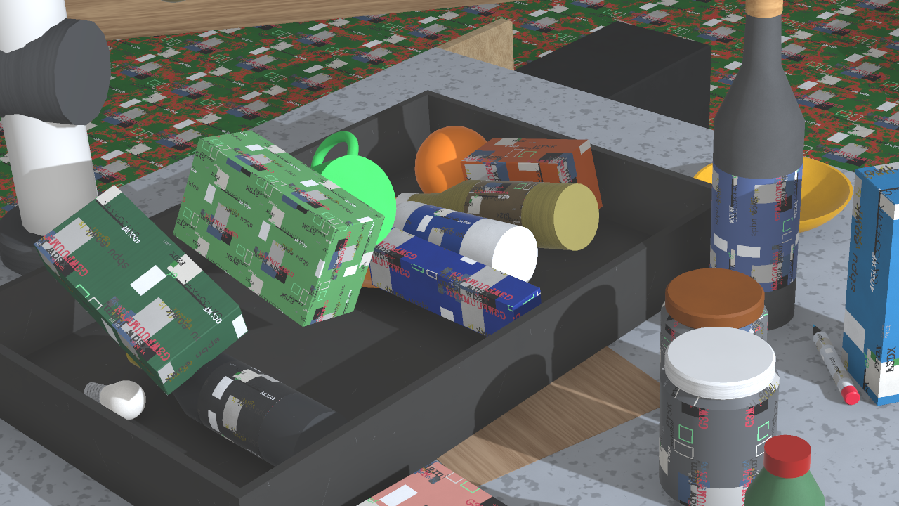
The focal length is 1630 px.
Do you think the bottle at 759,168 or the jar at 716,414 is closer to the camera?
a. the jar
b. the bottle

a.

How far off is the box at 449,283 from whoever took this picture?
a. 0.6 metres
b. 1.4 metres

b.

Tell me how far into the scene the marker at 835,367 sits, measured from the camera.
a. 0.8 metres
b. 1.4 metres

b.

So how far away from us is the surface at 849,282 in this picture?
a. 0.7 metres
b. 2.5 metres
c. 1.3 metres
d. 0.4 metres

c.

